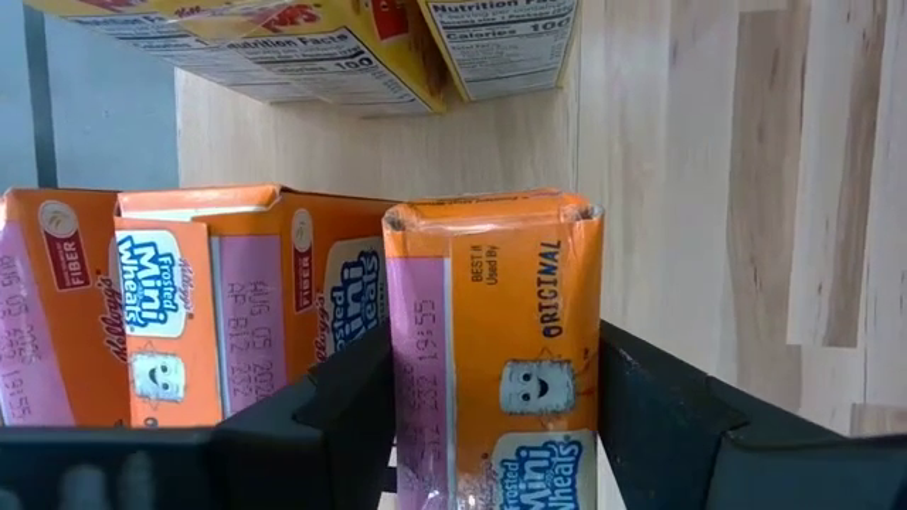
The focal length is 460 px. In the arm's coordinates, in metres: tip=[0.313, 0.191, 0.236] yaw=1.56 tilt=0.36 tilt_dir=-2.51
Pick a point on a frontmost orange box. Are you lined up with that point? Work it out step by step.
Frontmost orange box: pixel (495, 326)
Where the gripper would land: (499, 338)
Gap right in the image ≈ 0.002 m
Gap up in the image ≈ 0.008 m
Image right, in the arm's axes = (cos(yaw), sin(yaw)) = (cos(1.56), sin(1.56)) = (0.011, 1.000)
Image up, in the arm's axes = (-sin(yaw), cos(yaw)) = (-1.000, 0.011)
Move = gap right * image right + gap up * image up = 0.002 * (0.011, 1.000) + 0.008 * (-1.000, 0.011) = (-0.008, 0.002) m
Goal = tip + move = (0.313, 0.191) + (-0.008, 0.002) = (0.305, 0.193) m
Distance to move = sqrt((-0.008)^2 + 0.002^2) = 0.008 m
Lined up (within 0.02 m)? 0.008 < 0.02, so yes
